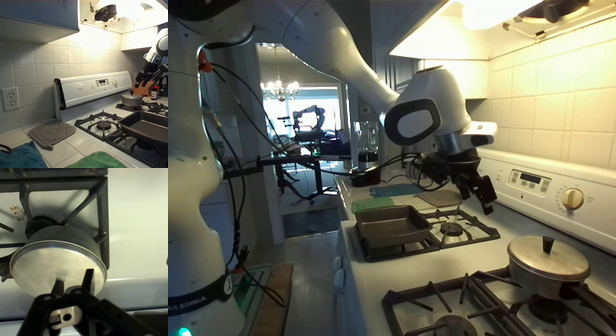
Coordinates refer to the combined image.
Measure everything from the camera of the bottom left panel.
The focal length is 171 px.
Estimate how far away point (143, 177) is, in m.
0.278
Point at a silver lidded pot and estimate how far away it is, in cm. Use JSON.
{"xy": [52, 265], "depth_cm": 26.8}
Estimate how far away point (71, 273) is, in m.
0.282
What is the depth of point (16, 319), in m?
0.409
